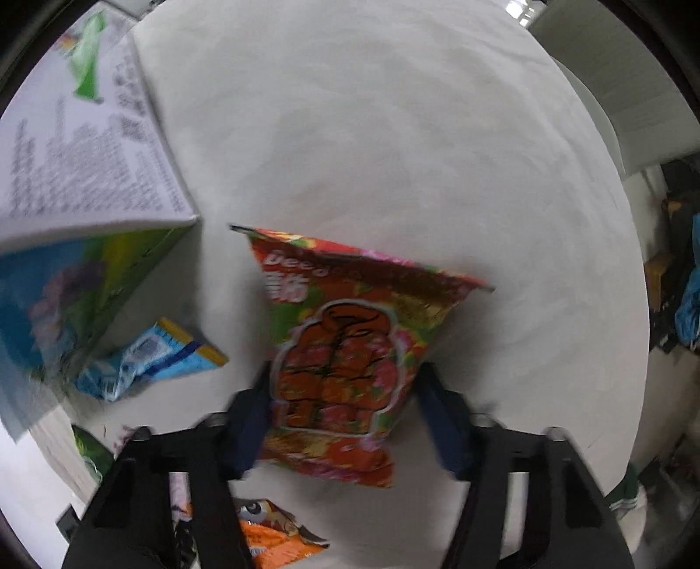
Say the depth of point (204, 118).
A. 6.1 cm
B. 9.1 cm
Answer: B.
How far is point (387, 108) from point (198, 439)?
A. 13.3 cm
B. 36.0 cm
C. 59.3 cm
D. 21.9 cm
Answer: A.
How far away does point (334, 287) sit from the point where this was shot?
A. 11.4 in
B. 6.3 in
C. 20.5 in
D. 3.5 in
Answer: D.
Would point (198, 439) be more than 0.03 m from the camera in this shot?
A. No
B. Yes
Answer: B.
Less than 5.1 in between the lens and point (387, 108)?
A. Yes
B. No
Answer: A.
